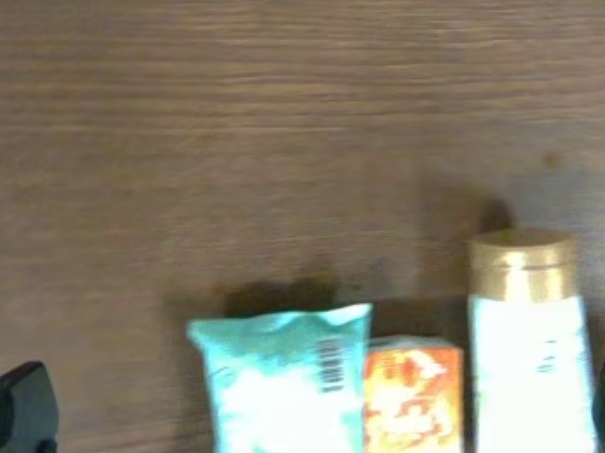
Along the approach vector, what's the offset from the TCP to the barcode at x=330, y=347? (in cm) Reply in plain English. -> Approx. 12.5 centimetres.
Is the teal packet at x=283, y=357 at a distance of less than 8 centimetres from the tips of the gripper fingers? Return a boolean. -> false
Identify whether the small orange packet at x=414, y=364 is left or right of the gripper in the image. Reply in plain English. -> Right, that's it.
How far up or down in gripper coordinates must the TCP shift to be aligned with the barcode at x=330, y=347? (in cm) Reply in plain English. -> The up/down move of the end effector in its own frame that lines it up with the barcode at x=330, y=347 is 10.2 centimetres down.
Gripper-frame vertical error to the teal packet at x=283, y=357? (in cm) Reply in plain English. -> The gripper's vertical error to the teal packet at x=283, y=357, expressed in its own frame, is 10.3 centimetres down.
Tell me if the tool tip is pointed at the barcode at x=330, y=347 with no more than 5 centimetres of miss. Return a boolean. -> false
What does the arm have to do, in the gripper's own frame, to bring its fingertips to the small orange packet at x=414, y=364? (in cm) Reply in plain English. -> You'd move 4.0 centimetres right, 11.7 centimetres down and 13.1 centimetres forward.
